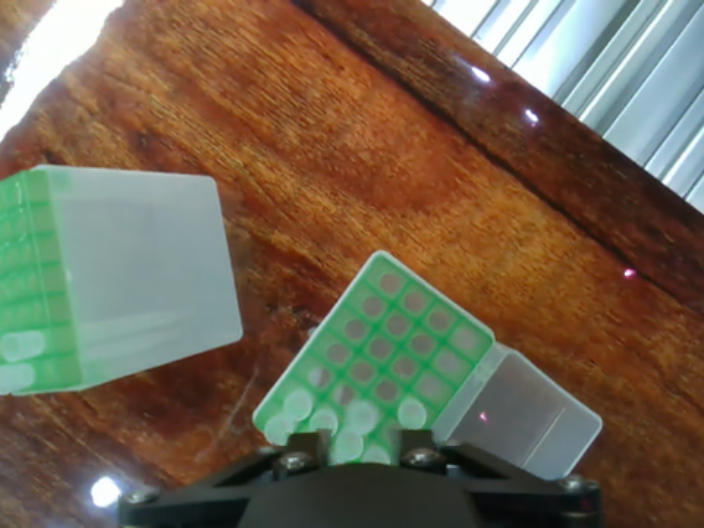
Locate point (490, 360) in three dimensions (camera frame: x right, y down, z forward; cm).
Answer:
(8.0, 5.5, 37.9)

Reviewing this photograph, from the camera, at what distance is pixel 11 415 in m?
0.518

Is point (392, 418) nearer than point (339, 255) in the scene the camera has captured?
Yes

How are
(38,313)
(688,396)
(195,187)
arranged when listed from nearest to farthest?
(38,313), (195,187), (688,396)

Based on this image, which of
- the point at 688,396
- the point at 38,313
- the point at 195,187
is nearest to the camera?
the point at 38,313

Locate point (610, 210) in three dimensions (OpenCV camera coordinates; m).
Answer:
(0.199, -0.041, 0.506)

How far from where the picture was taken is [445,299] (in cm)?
37.7

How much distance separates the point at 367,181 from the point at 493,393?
0.189 metres

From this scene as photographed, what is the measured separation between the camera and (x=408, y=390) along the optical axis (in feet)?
1.230

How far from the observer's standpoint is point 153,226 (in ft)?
1.390

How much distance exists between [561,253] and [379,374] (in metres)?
0.208

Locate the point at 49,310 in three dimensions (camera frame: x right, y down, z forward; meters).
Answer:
(-0.164, 0.025, 0.366)

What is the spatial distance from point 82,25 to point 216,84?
4.42 inches

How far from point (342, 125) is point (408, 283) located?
184 mm

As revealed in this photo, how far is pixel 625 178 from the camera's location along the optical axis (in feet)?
1.659

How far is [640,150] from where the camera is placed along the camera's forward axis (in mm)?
507

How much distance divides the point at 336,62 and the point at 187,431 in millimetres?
307

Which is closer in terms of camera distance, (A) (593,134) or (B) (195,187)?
(B) (195,187)

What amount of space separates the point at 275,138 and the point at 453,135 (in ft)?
0.454

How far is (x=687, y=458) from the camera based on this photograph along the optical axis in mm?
501

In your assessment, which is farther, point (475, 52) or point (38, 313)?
point (475, 52)

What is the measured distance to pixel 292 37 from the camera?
513 mm

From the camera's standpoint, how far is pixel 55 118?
51.9cm
